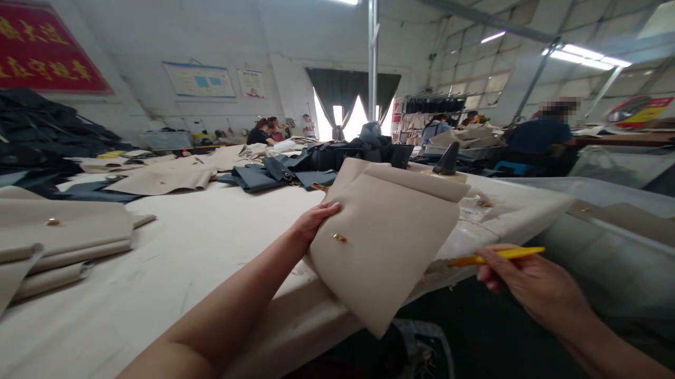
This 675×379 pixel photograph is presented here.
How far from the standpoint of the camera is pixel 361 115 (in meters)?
6.955

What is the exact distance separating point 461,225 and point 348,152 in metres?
0.620

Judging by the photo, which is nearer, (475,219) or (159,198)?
(475,219)

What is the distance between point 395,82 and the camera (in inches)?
315.13

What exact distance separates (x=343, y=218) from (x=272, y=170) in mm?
627

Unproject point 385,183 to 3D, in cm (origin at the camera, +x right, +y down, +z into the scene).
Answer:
(9.0, -2.1, 34.1)

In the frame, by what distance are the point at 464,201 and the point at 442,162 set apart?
18.2cm

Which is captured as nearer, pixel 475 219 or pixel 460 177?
pixel 475 219

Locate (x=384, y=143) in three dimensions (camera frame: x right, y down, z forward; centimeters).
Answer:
(23.0, -33.5, 88.0)

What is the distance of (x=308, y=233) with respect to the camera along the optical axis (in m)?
0.304

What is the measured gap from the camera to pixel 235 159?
1184mm

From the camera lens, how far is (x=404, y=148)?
94.5 cm

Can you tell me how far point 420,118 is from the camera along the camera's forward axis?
5.354 m

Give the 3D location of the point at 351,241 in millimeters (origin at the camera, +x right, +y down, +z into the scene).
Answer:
(17, 105, 265)

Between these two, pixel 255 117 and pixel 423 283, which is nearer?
pixel 423 283

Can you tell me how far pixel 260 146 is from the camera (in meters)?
2.121

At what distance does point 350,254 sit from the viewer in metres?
0.252

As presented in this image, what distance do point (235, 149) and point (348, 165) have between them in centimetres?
133.4

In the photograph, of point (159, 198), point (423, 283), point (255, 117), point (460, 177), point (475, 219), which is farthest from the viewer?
point (255, 117)

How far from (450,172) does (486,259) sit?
44.5cm

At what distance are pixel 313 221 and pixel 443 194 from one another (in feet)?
0.811

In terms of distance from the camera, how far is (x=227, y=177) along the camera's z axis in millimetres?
871

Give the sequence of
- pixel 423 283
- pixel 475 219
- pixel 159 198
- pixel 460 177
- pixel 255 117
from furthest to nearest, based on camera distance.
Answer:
pixel 255 117, pixel 159 198, pixel 460 177, pixel 475 219, pixel 423 283
